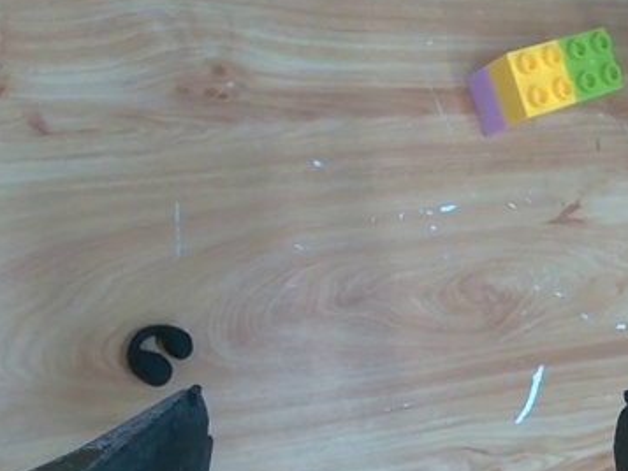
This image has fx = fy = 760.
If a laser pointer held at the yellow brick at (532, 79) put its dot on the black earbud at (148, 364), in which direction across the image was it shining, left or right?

left

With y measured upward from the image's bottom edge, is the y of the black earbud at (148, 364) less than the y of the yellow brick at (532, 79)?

yes

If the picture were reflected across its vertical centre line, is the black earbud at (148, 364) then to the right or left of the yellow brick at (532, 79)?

right

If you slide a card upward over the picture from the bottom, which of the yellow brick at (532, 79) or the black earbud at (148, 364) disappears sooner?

the black earbud

